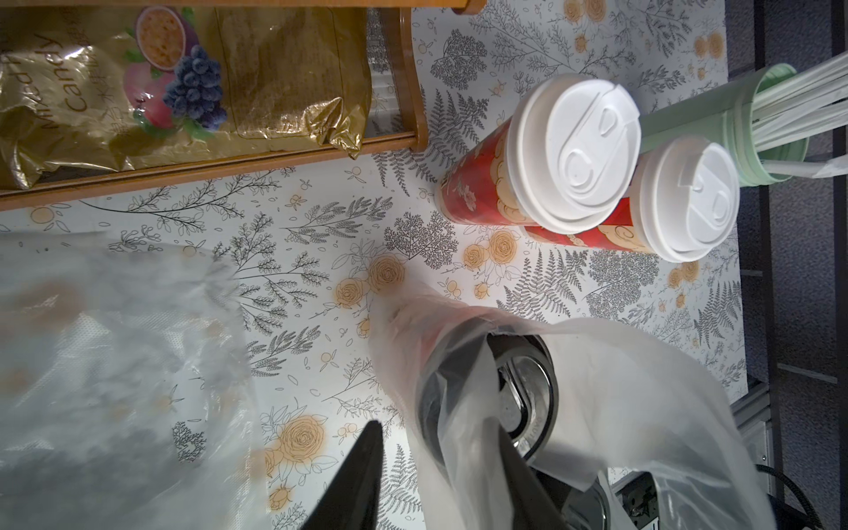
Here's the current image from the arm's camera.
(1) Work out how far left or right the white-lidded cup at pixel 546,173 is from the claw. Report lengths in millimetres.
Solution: 65 mm right.
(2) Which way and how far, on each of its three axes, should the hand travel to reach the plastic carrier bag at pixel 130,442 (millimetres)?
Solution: 248 mm left, 149 mm down, 96 mm forward.
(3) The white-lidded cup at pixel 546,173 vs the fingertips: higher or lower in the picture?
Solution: Higher.
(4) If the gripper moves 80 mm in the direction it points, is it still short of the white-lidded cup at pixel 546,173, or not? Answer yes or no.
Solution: Yes.
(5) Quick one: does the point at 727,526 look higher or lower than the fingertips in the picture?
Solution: Lower.
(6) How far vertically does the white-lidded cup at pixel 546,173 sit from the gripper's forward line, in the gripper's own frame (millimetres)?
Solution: 55 mm up.
